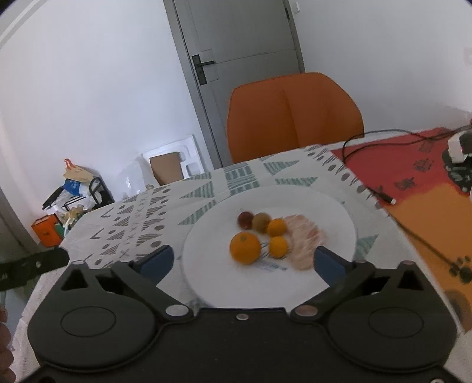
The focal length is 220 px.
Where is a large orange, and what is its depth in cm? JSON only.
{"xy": [245, 247], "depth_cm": 25.5}
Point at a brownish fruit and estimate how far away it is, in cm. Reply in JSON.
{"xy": [261, 221], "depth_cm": 29.4}
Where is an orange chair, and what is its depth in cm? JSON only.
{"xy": [295, 115], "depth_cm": 72.8}
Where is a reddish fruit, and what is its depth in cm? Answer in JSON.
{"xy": [245, 219], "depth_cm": 31.1}
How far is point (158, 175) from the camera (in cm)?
171.1
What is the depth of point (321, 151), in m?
0.465
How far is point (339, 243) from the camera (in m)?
0.225
